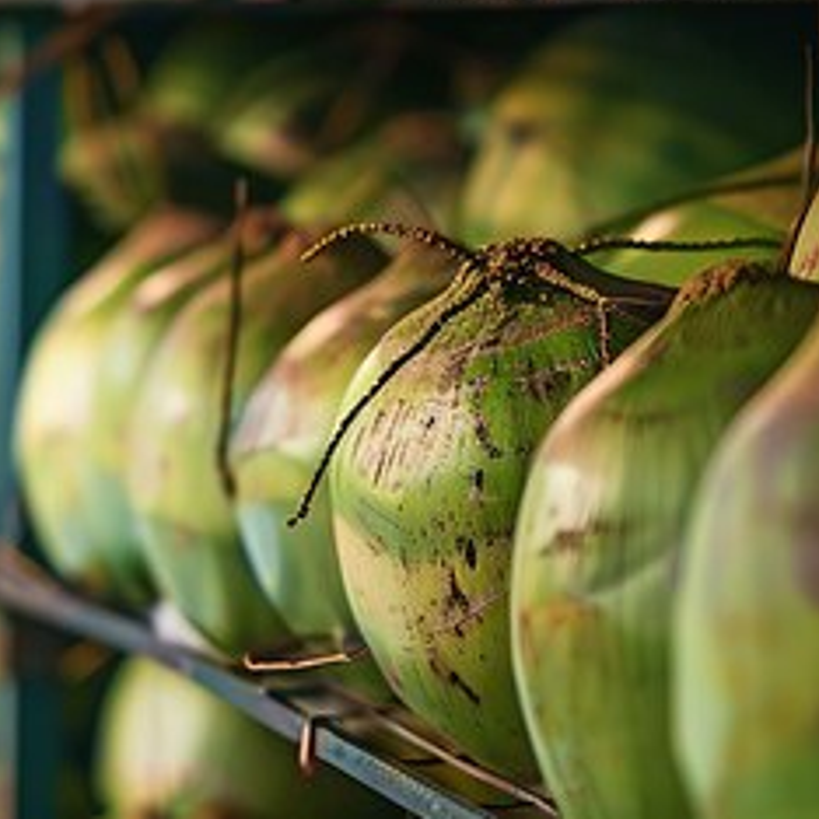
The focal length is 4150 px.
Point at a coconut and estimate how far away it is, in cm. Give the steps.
Position in the image: (467, 474)
Opposite edges: (411, 705), (516, 243)
Apparent span = √((516 - 411)² + (705 - 243)²) = 474 px
True span ≈ 19.0 cm
Depth = focal length × true span / apparent span = 4150 × 19.0 / 474 = 166.4 cm
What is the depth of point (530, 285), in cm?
169.2
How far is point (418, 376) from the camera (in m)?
1.687
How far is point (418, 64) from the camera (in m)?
2.206
